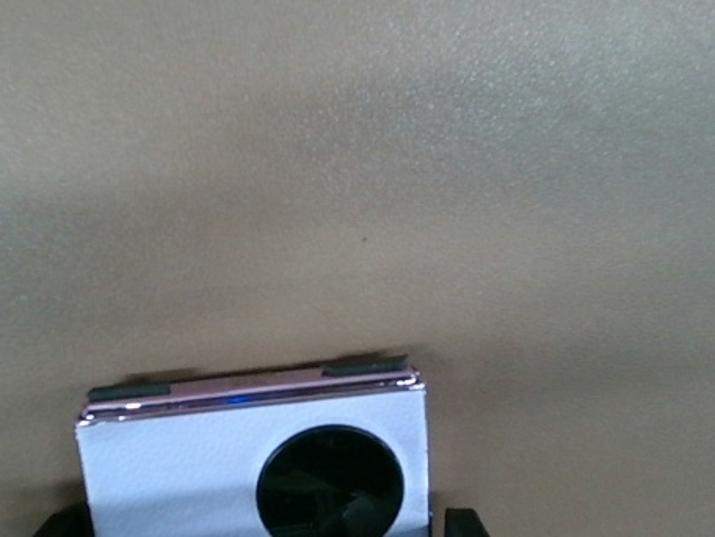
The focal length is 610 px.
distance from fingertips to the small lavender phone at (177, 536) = 4 centimeters.
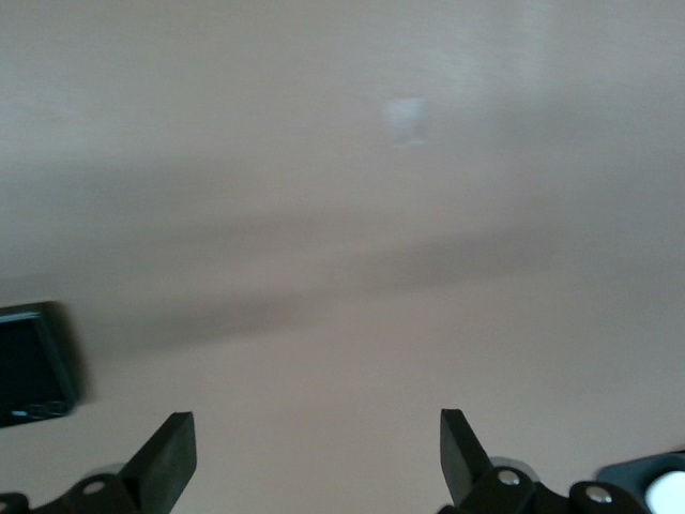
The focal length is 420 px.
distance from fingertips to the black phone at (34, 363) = 23 centimeters.
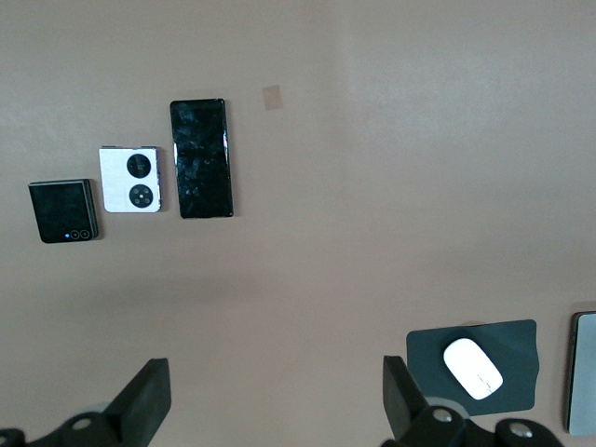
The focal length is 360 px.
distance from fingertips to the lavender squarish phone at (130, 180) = 40 centimeters.
